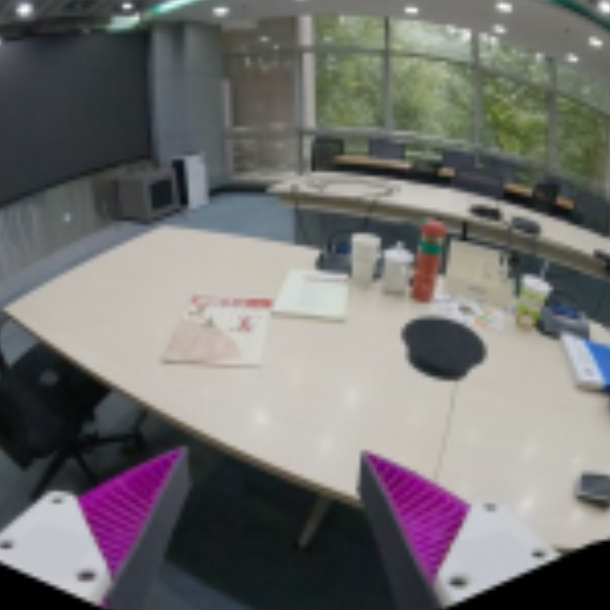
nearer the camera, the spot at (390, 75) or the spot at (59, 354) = spot at (59, 354)
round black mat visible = Y.
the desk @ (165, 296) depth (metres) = 0.970
